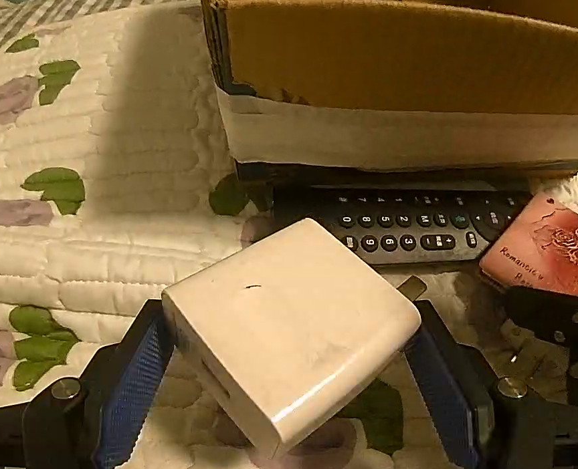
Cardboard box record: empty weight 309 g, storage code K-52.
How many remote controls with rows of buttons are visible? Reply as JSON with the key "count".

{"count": 1}

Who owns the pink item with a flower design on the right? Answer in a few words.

Can't tell from the photo.

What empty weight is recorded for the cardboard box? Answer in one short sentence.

The cardboard box's recorded empty weight is 309 g.

The open cardboard box located at (424, 58) and the white power adapter located at (290, 339): which of them is farther from the lens?

The open cardboard box

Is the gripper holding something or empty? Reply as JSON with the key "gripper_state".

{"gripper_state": "holding something"}

Find the real distance, not the image one, between the white power adapter located at (290, 339) and the open cardboard box located at (424, 58).

9.8 centimeters

